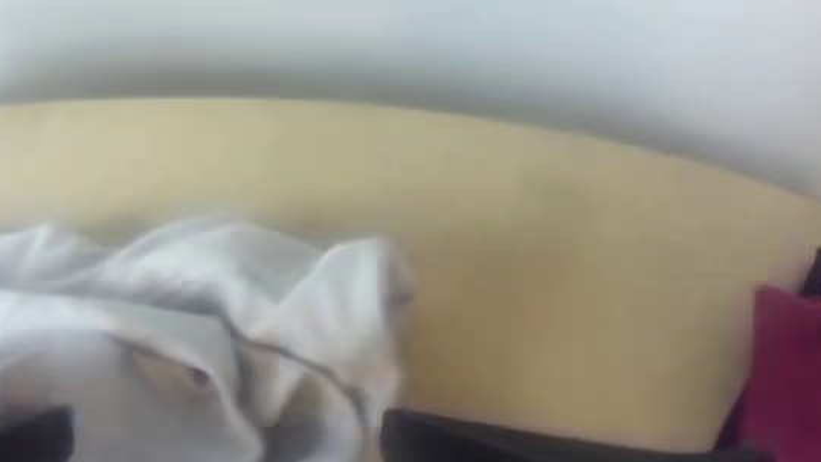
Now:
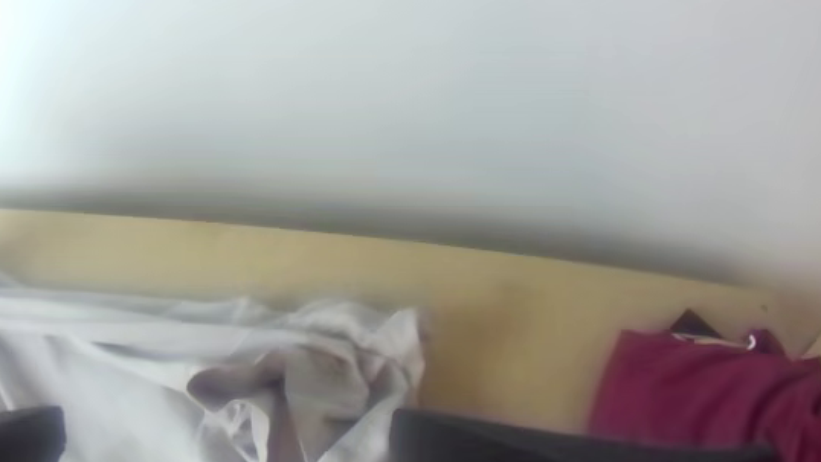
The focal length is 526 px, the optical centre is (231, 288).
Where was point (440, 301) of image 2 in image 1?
[427, 216]
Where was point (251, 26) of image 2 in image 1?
out of view
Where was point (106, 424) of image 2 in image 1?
out of view
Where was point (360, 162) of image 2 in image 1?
out of view
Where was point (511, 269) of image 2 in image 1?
[555, 157]
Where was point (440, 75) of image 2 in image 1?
out of view
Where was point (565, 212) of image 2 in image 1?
[612, 76]
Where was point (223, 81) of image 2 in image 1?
out of view
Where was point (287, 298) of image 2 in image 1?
[133, 218]
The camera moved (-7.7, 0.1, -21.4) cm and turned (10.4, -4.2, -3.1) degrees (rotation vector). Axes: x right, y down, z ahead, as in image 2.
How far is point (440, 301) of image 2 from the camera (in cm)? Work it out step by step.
In image 1: (427, 216)
Lens distortion: too large to triangulate
Estimated depth ≈ 42.1 cm
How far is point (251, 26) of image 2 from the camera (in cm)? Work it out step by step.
In image 1: out of view, so can't triangulate
Estimated depth ≈ 45.2 cm
